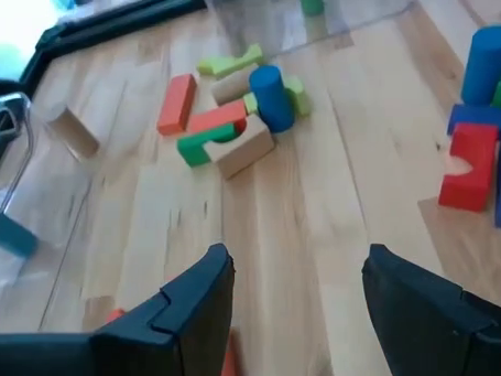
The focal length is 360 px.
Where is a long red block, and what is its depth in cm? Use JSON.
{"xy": [465, 188], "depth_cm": 25.0}
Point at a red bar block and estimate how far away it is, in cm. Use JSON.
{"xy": [230, 114], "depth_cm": 36.0}
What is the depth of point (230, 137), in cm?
34.6
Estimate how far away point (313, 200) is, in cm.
31.0
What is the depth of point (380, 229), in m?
0.277
